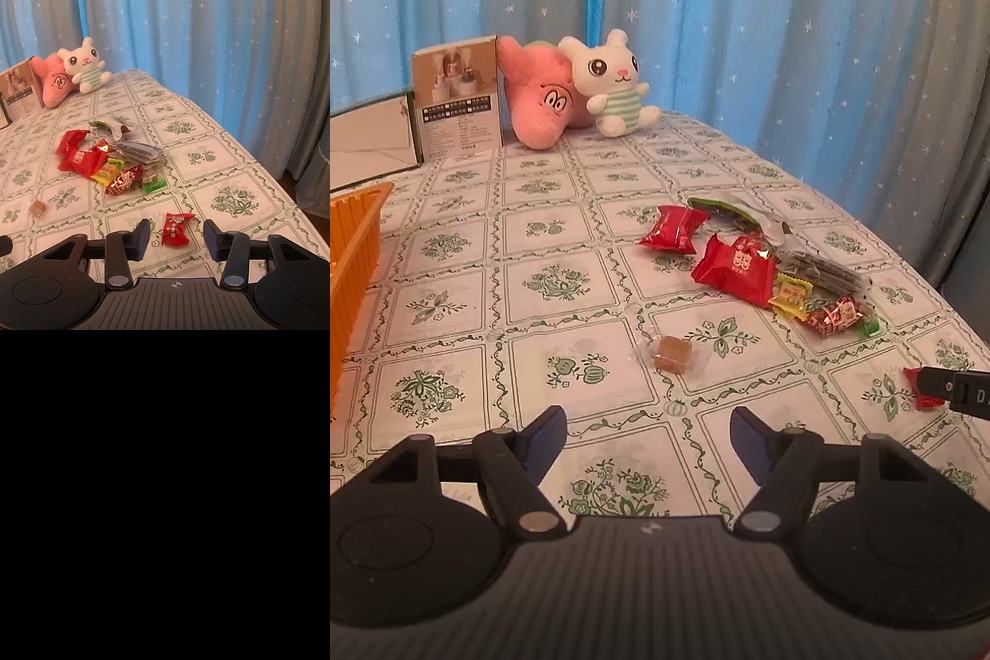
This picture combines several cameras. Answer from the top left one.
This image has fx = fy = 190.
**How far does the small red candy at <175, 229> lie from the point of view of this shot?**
Looks like 177 millimeters.

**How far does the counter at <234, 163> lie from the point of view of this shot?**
Looks like 261 millimeters.

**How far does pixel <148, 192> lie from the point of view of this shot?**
Looks like 236 millimeters.

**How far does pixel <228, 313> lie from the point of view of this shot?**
Looks like 39 millimeters.

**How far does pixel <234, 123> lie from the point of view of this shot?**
Looks like 1044 millimeters.

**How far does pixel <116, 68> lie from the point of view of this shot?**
Looks like 748 millimeters.

